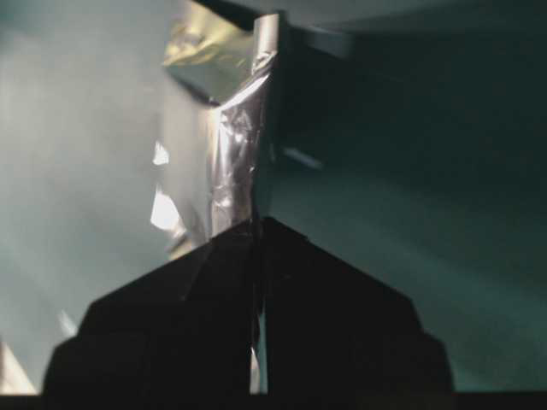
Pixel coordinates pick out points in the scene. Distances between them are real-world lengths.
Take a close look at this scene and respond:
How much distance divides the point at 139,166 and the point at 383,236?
0.540 ft

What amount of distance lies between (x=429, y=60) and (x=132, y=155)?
0.192 metres

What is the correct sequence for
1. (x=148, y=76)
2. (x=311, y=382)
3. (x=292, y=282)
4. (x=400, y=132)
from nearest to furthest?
(x=311, y=382)
(x=292, y=282)
(x=400, y=132)
(x=148, y=76)

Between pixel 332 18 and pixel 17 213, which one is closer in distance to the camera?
pixel 332 18

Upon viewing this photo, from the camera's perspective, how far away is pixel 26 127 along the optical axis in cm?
42.8

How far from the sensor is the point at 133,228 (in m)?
0.330

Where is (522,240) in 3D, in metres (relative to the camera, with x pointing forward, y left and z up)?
(0.168, -0.076, -0.008)

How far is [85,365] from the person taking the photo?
7.9 centimetres

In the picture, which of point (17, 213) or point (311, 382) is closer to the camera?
point (311, 382)

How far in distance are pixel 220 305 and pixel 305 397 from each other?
2.3 centimetres

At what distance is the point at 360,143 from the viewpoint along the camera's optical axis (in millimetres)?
206

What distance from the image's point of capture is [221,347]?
9.7 cm

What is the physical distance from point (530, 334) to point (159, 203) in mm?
200

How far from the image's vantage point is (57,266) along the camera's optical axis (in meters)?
0.414

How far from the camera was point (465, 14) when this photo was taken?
0.172m

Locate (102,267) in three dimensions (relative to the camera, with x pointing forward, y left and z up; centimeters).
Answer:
(36.4, 11.0, -3.6)

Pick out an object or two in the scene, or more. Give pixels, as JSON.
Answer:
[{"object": "foil", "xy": [232, 145]}]

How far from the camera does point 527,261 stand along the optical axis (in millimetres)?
168
